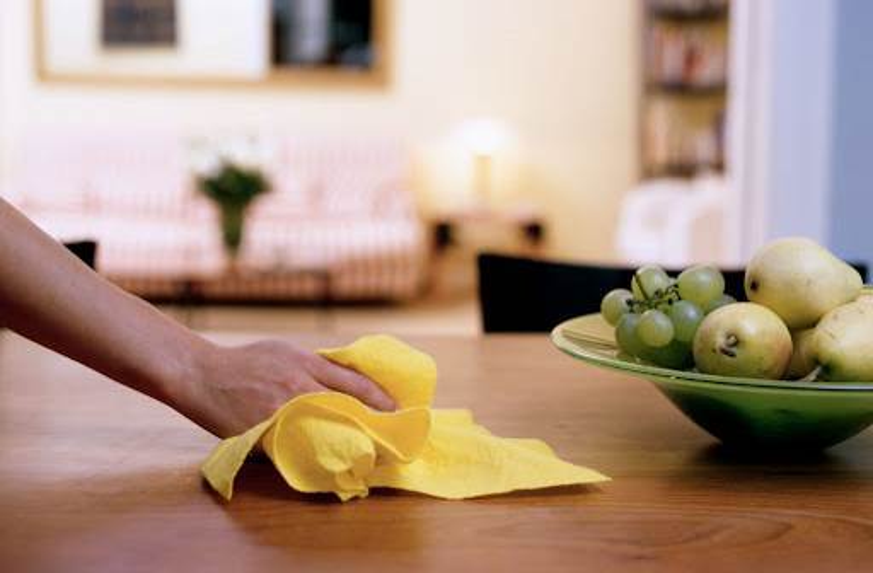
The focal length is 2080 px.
1. is the green pear located at column 800, row 280 thinner than 0.3 ft across
Yes or no?
yes
2. For this image, determine the depth of the green pear located at column 800, row 280. Measure in feet.
5.1
3. How wide is the bunch of green grapes located at column 664, row 312 from the gripper's point of view? Measure in feet.
0.3
4. From the green pear located at column 800, row 280, how far is the folded yellow cloth located at column 389, row 439? Measure in feet.
1.1
